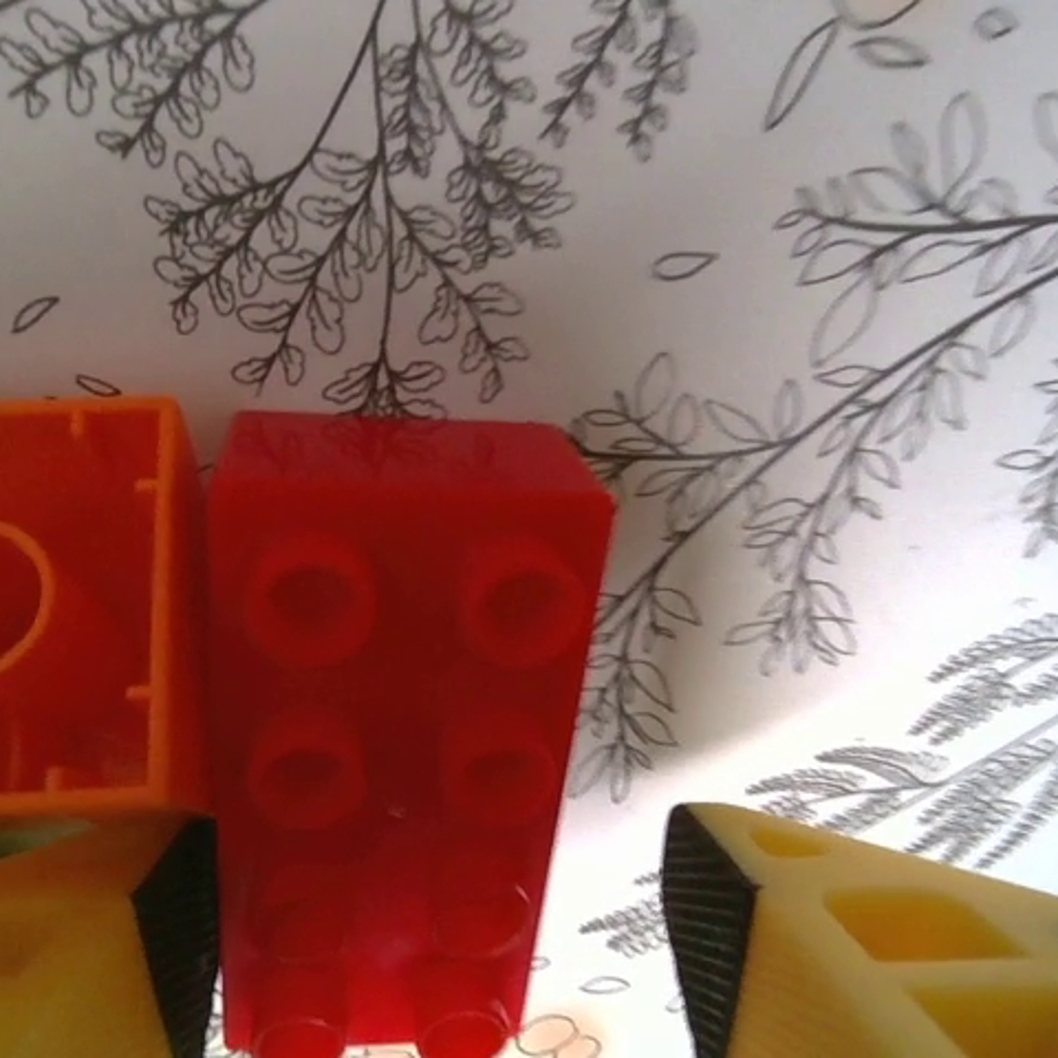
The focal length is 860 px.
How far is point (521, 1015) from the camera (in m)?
0.088
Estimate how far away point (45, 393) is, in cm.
7.8
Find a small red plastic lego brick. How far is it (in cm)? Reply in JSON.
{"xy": [408, 567], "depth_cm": 6.7}
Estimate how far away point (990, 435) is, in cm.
8.9
